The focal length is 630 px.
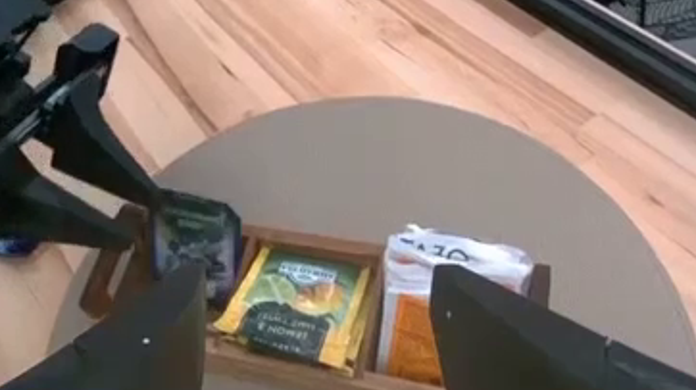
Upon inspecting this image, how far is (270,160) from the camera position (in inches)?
17.56

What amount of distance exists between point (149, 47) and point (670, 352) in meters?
0.443

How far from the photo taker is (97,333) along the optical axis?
0.073m

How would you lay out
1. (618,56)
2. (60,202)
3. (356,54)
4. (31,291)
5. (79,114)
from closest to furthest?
(60,202)
(79,114)
(31,291)
(618,56)
(356,54)

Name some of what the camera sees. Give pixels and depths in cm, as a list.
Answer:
- wooden tray (373, 387): 30.7 cm
- dark packet (193, 237): 33.7 cm
- green packet (298, 302): 32.5 cm

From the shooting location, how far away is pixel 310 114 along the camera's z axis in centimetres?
46.4

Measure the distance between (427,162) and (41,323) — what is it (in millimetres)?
284

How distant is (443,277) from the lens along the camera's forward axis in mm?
105

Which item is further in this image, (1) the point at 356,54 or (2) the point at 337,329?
(1) the point at 356,54

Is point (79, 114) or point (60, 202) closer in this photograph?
point (60, 202)

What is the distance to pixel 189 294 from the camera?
0.088 m

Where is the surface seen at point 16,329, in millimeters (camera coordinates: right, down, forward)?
(-226, 92, 400)

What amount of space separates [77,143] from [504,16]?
33.3 centimetres

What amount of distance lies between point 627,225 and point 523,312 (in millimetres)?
330

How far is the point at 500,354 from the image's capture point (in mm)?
86

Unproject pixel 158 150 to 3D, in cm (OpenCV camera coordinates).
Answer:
(-14.7, -3.4, 46.8)

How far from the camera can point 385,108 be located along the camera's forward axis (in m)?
0.458

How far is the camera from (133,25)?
54.9 cm
